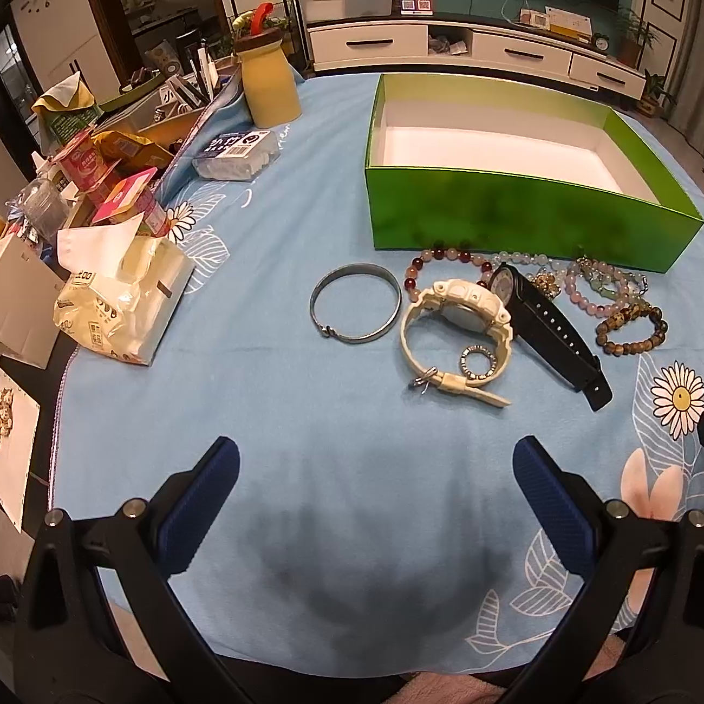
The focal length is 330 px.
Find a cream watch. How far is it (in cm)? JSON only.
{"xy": [466, 304], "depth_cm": 17.7}
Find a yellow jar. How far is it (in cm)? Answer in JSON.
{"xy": [267, 77], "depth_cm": 30.0}
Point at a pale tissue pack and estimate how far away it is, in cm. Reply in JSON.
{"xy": [234, 155], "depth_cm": 28.0}
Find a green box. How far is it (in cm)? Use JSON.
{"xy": [475, 162], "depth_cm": 28.9}
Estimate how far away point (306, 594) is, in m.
0.142
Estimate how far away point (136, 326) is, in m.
0.194
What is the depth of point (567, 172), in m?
0.283
